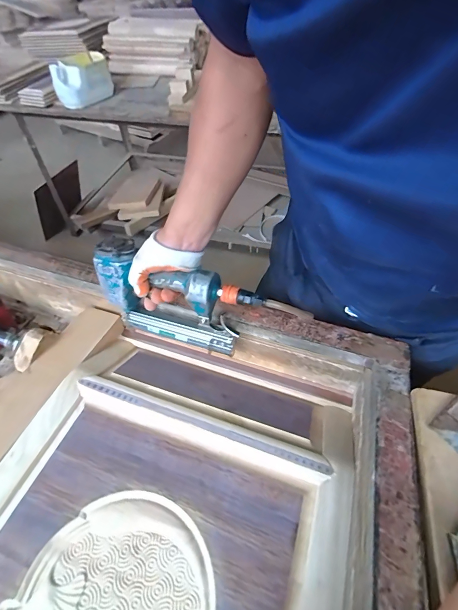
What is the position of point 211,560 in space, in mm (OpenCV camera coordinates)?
(-18, 267, 349)

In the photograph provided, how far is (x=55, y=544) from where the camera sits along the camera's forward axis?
0.36 meters

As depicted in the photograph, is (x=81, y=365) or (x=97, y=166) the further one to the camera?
(x=97, y=166)

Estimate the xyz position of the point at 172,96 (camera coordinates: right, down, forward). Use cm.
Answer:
(-21.2, -78.7, 120.2)

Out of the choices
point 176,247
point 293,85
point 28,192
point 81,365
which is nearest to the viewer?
point 293,85

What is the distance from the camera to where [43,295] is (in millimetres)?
650

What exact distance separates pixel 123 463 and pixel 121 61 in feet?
5.40

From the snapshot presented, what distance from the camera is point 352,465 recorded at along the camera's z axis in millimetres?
410

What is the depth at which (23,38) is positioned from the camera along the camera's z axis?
1458 mm

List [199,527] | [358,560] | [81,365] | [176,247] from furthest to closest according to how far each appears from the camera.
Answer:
[81,365] > [176,247] > [199,527] > [358,560]

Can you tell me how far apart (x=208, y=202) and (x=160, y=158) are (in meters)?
2.01

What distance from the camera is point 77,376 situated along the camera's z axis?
49.3cm

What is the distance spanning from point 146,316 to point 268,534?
1.158 feet

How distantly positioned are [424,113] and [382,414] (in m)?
0.36

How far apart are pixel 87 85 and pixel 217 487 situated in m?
1.43

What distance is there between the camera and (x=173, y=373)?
541 mm

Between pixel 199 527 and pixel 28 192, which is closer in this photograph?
pixel 199 527

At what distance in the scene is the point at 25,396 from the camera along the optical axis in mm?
466

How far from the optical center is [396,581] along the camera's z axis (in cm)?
30.6

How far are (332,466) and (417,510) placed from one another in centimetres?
9.3

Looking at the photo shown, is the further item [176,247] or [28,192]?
[28,192]

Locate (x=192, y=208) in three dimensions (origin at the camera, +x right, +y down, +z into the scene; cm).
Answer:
(-4.8, -12.7, 42.4)

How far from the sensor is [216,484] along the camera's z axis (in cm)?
39.5
